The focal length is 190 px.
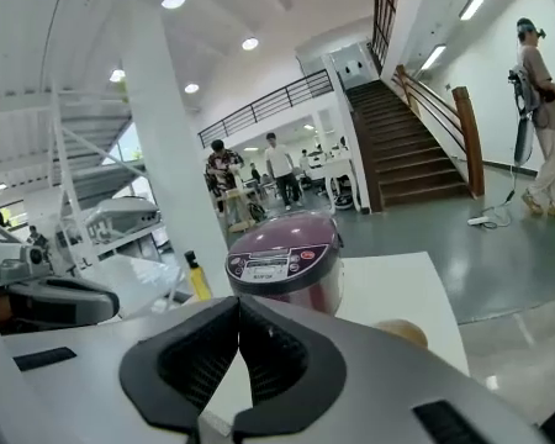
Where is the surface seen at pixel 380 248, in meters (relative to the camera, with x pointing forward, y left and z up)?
(1.669, -0.952, -0.250)

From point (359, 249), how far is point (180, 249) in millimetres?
1550

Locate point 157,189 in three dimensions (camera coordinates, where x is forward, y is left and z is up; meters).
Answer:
(0.900, 0.675, 0.180)

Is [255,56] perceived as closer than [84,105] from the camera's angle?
No

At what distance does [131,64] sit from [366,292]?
1580 mm

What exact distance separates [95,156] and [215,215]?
5.037 feet

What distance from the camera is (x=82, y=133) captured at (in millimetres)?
816

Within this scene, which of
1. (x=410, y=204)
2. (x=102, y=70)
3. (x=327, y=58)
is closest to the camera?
(x=102, y=70)

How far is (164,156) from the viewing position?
2.711 ft

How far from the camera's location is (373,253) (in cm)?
164.2

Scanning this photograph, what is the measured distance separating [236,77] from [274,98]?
1.909m

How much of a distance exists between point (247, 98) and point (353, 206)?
19.916ft

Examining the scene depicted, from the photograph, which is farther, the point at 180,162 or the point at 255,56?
the point at 255,56

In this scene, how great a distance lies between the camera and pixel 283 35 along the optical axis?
4.896 metres

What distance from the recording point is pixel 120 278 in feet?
4.171

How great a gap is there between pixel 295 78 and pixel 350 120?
5178mm

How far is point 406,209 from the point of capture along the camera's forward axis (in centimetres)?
219.7

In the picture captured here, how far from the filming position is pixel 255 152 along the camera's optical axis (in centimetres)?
722.7

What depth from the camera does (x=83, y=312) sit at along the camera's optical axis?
9.7 centimetres

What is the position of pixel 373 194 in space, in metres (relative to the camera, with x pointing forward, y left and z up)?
(2.302, -1.223, 0.334)

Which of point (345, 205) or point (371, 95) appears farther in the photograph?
point (371, 95)

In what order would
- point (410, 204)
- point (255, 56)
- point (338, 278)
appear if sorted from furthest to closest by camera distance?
point (255, 56) > point (410, 204) > point (338, 278)

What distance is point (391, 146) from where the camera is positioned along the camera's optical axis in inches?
115.82
